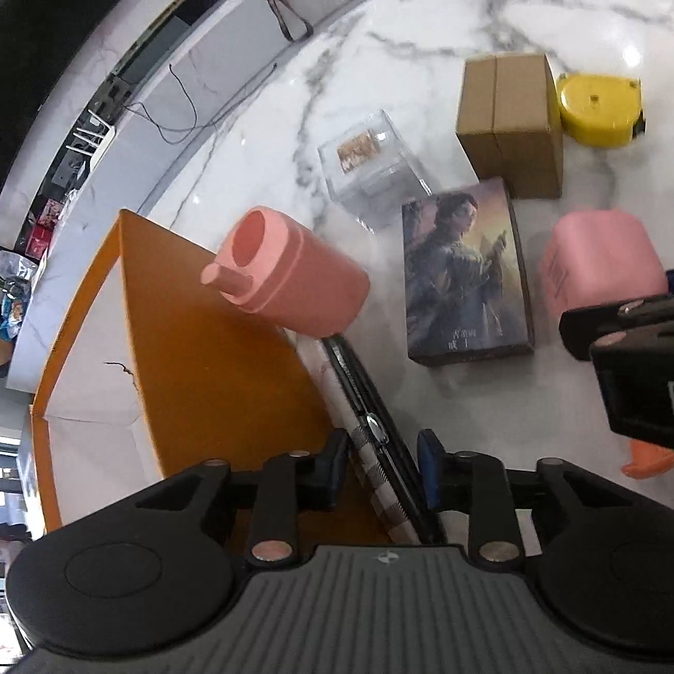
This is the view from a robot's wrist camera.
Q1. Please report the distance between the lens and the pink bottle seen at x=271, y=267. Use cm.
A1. Approximately 16.7 centimeters.

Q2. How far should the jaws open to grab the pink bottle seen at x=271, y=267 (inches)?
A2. Approximately 1.8 inches.

